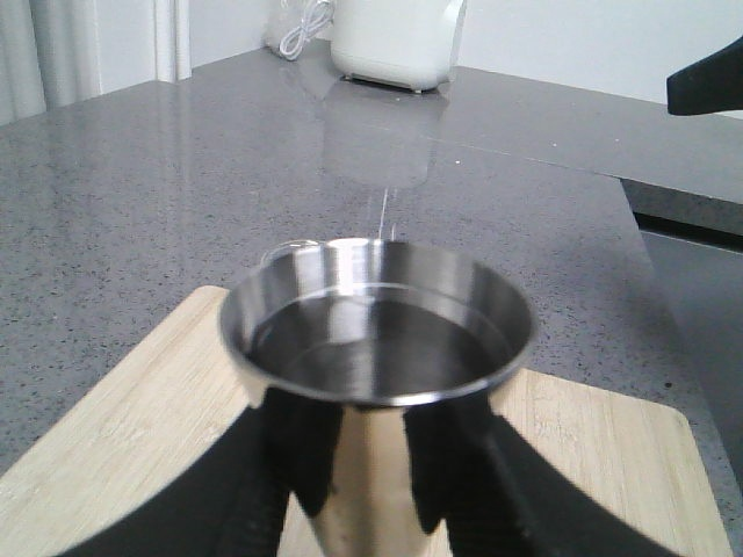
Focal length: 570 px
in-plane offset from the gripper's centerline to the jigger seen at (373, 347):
right: 0.1 cm and up: 1.7 cm
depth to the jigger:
10.9 cm
